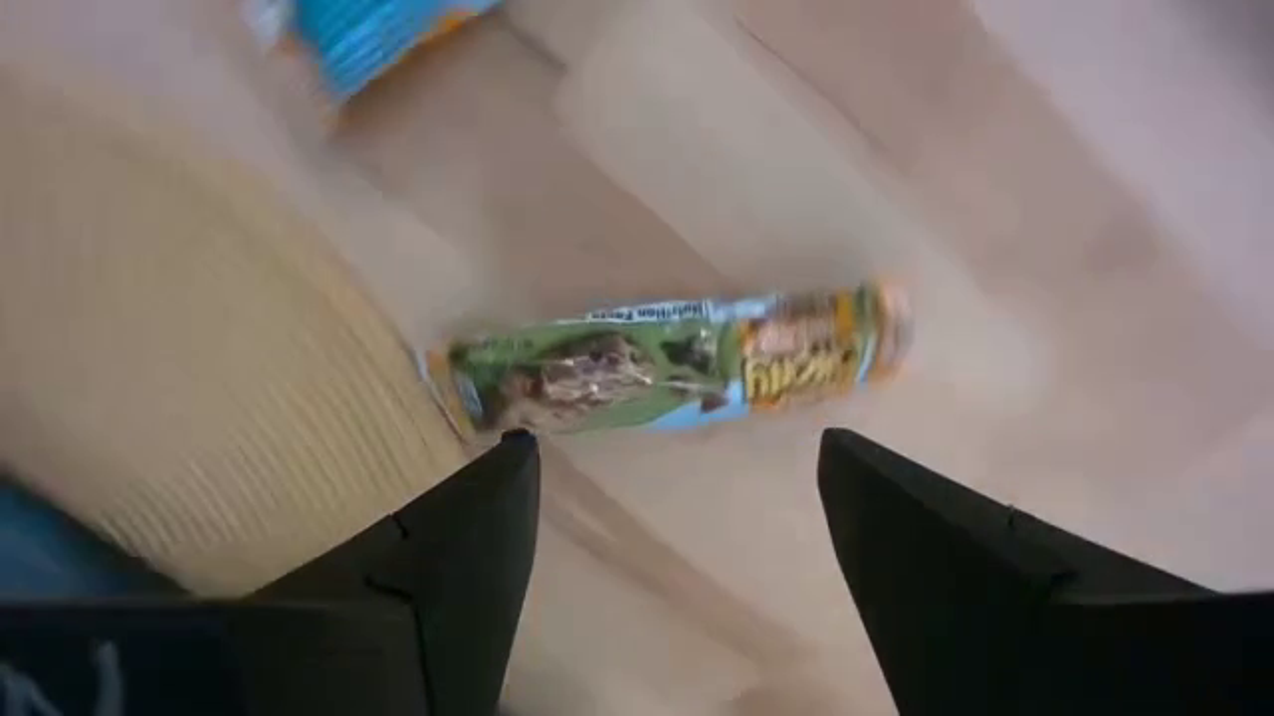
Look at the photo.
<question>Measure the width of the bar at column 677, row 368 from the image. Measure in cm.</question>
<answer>3.4 cm</answer>
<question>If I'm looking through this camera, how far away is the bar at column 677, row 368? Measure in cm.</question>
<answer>16.5 cm</answer>
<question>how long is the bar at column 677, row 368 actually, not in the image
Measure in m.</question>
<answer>0.124 m</answer>
